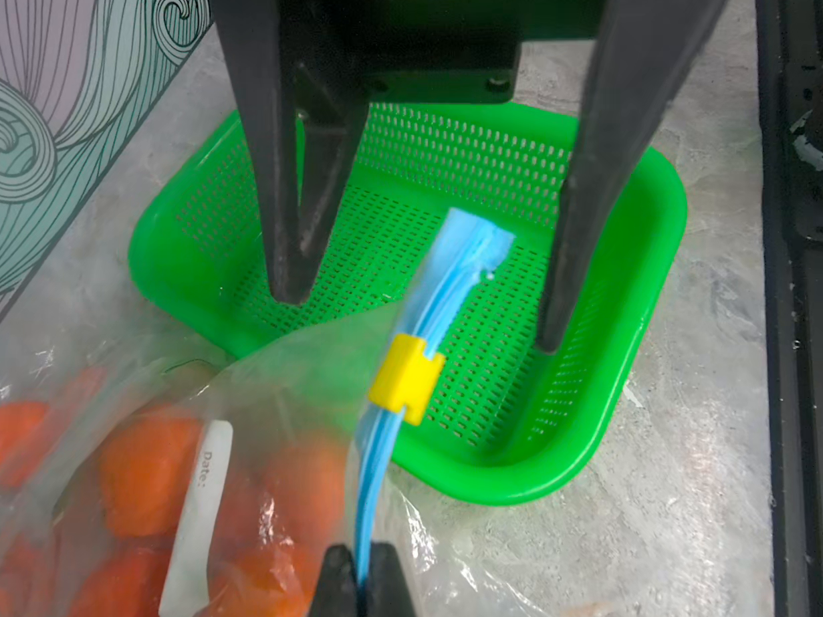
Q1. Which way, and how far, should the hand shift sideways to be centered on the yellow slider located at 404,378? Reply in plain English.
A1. Should be 0.009 m right.

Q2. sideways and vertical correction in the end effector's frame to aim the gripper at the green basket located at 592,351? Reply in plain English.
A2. Move 0.142 m right and 0.057 m down.

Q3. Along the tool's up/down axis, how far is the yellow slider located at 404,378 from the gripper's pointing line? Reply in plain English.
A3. Roughly 0.040 m up.

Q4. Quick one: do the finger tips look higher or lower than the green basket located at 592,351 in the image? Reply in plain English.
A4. In the image, the finger tips appear lower than the green basket located at 592,351.

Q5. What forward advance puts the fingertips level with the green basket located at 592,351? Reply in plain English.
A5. 0.167 m more.

